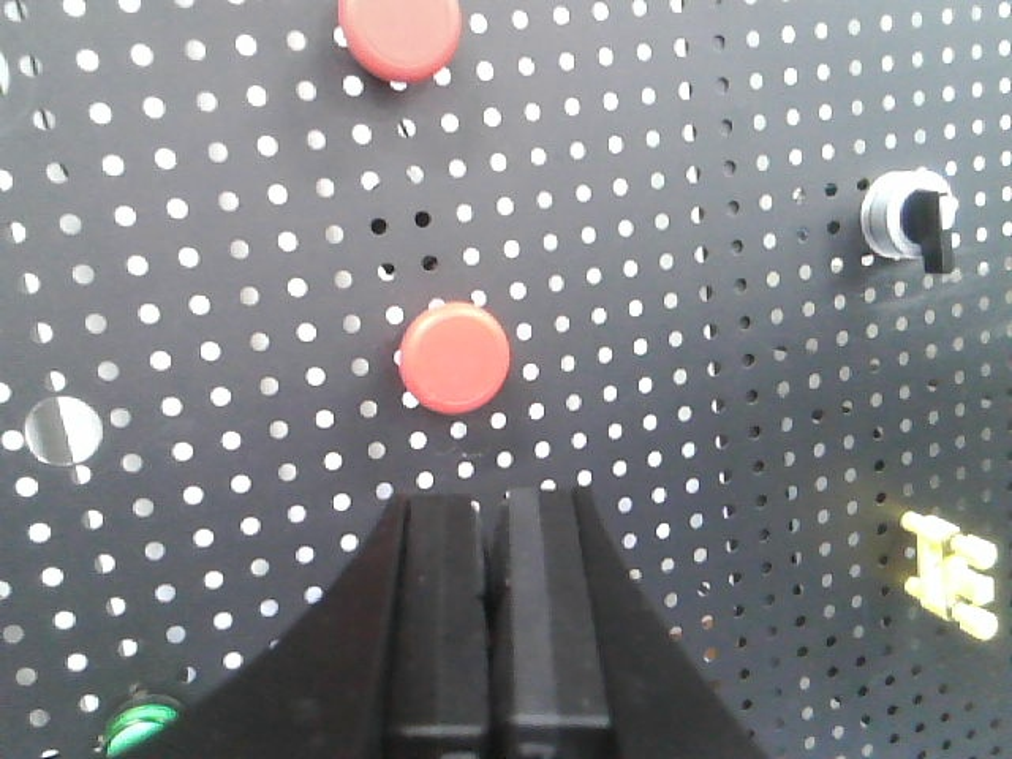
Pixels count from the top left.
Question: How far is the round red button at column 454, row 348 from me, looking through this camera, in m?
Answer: The round red button at column 454, row 348 sits about 0.268 meters away.

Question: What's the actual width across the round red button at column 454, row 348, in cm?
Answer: It measures about 3.8 centimeters.

